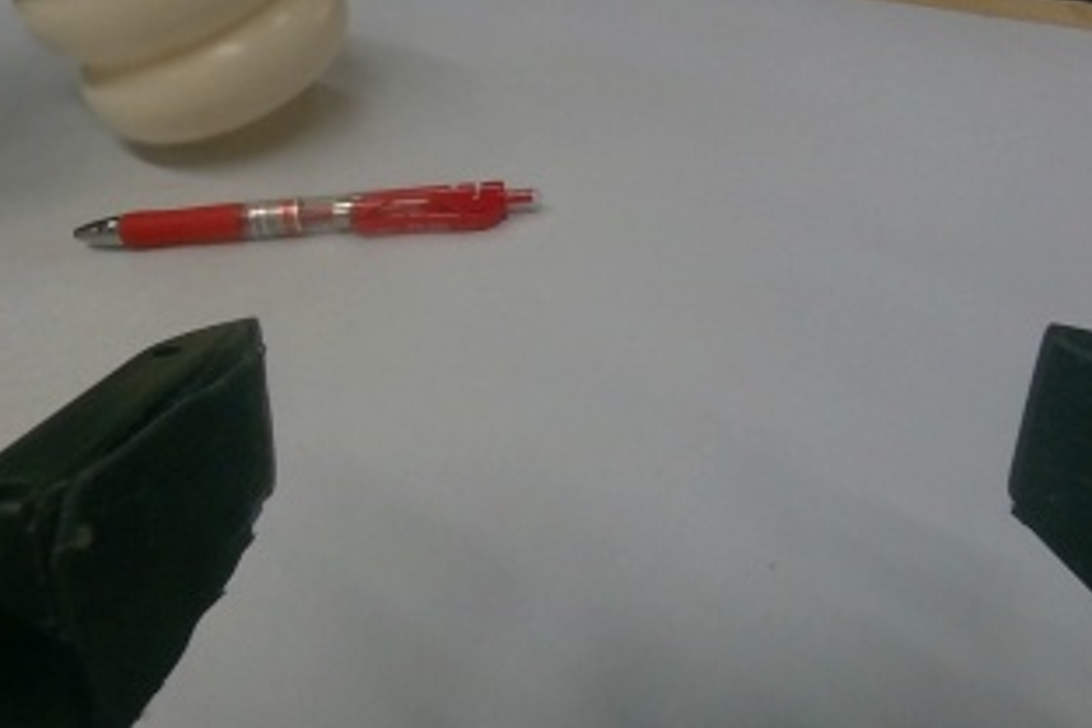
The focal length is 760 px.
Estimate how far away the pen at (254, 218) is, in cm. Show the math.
Actual size ≈ 14.9 cm
Endpoints: (78, 228), (532, 203)
Size in pixels = √((532 - 78)² + (228 - 203)²) = 455 px
Distance from the camera = focal length × actual size / size in pixels = 760 × 14.9 / 455 = 24.9 cm
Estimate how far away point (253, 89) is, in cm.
26.5
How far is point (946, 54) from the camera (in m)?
0.327
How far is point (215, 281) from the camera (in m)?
0.235
